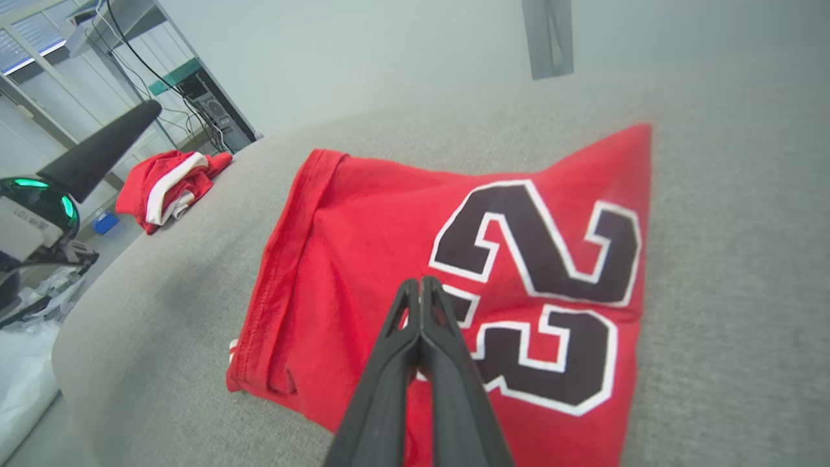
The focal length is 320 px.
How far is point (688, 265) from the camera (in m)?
0.132
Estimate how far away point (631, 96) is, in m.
0.236
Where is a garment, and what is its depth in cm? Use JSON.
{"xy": [528, 239], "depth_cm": 11.9}
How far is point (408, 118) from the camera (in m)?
0.369
